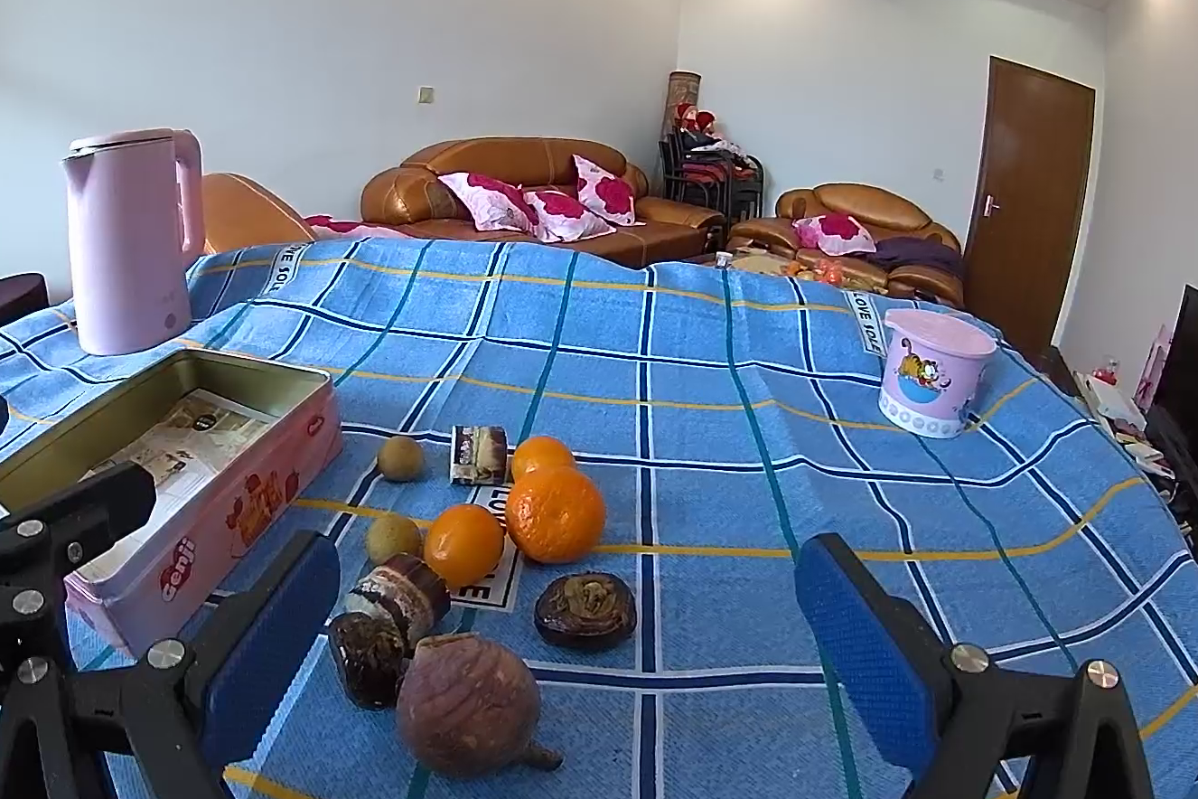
Q1. If the flat dark fruit at (586, 608) drifted to the left in the image, would it gain clearance from the pink cup?
A) no
B) yes
A1. B

Q2. Which of the brown round fruit at (469, 703) or the pink kettle would a ball rolled straight from the camera at constant speed take longer to hit, if aimed at each in turn?
A) the brown round fruit
B) the pink kettle
A2. B

Q3. If this photo were flipped upside down, would the flat dark fruit at (586, 608) appear below the pink cup?
A) yes
B) no
A3. B

Q4. To push the pink cup away from the flat dark fruit at (586, 608), should I put my hand on the right or left side of the pink cup, as seen from the camera?
A) right
B) left
A4. B

Q5. When swapping the pink kettle and the small packet at (480, 452), which object travels toward the left of the frame: the pink kettle or the small packet at (480, 452)?
A) the small packet
B) the pink kettle
A5. A

Q6. Suppose the small packet at (480, 452) is pushed on its right side, camera view. Does it slide toward the pink kettle?
A) yes
B) no
A6. A

